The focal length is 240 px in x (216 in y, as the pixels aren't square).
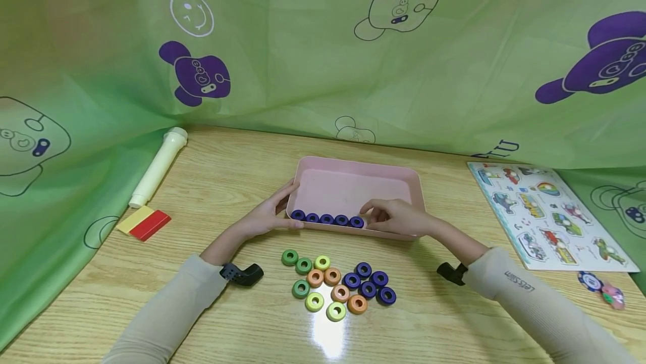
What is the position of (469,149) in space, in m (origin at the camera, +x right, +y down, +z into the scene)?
(0.367, -0.087, 0.573)

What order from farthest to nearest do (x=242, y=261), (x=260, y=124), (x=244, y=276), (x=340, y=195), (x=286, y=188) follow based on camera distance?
(x=260, y=124), (x=340, y=195), (x=286, y=188), (x=242, y=261), (x=244, y=276)

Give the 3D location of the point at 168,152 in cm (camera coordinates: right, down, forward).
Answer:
(-33.0, -7.2, 52.5)

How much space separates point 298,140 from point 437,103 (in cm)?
33.8

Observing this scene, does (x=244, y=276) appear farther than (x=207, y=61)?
No

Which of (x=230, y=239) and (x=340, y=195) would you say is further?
(x=340, y=195)

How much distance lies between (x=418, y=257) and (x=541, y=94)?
0.369 m

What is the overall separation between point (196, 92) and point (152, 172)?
0.691ft

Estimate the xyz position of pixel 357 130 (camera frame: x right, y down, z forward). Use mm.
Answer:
(99, -140, 588)

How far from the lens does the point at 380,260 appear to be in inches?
17.19

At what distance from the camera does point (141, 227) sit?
1.420 feet

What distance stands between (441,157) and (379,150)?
16.2 centimetres

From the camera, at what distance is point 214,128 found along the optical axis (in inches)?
25.39

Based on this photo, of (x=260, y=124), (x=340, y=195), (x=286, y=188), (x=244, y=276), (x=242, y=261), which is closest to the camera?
(x=244, y=276)

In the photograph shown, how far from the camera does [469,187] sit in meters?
0.564

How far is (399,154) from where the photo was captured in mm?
629

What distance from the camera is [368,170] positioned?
1.779 feet

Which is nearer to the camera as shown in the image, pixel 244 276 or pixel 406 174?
pixel 244 276

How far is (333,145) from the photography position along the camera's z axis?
0.635 m

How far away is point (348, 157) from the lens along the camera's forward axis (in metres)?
0.603

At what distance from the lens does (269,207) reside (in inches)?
16.53

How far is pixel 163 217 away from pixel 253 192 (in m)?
0.174

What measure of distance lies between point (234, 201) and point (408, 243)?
362 millimetres
